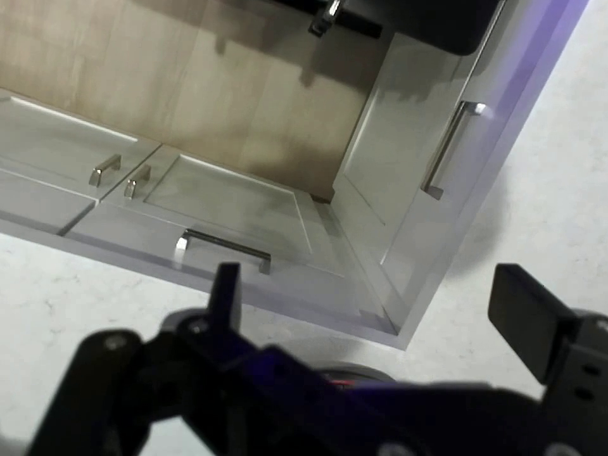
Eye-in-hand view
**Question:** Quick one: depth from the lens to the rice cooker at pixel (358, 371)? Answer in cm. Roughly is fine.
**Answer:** 59cm

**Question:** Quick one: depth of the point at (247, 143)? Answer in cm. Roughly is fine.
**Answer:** 138cm

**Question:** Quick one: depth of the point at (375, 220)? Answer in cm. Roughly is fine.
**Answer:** 95cm

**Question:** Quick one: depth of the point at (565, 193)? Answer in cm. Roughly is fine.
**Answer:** 56cm

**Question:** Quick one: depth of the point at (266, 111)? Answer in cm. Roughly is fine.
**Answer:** 135cm

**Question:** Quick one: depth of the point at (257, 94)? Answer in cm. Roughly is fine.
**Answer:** 134cm

